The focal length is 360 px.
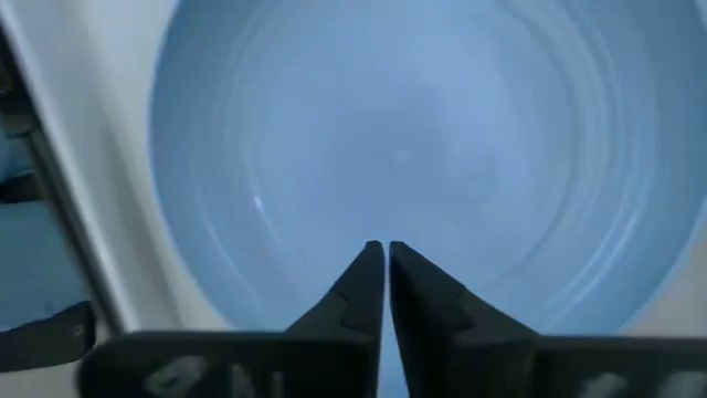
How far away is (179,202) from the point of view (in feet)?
0.637

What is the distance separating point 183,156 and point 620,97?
0.225 meters

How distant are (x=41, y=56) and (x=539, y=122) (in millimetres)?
275

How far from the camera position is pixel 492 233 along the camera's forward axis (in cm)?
19.4

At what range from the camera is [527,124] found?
182mm

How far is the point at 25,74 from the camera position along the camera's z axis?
213 mm

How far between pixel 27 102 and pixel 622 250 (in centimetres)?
35.2

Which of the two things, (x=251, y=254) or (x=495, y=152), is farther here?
(x=251, y=254)

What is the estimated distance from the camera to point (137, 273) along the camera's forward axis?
218mm

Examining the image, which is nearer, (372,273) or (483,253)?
(372,273)

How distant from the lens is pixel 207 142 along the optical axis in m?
0.199

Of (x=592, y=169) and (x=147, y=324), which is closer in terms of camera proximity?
(x=592, y=169)

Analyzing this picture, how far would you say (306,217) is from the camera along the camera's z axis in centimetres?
21.0

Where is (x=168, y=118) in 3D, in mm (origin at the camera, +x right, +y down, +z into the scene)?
(-97, -42, 187)

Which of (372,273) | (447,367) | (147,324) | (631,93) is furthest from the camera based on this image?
(147,324)

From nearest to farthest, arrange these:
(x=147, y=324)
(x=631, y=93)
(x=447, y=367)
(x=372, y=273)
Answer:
(x=447, y=367), (x=372, y=273), (x=631, y=93), (x=147, y=324)

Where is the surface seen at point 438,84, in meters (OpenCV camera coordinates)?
(0.045, -0.060, 0.187)

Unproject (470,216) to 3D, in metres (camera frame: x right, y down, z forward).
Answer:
(0.064, 0.010, 0.195)

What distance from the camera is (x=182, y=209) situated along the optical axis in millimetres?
196

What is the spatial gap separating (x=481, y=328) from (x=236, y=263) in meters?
0.175

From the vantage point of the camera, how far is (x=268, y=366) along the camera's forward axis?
0.130ft

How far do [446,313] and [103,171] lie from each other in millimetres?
226
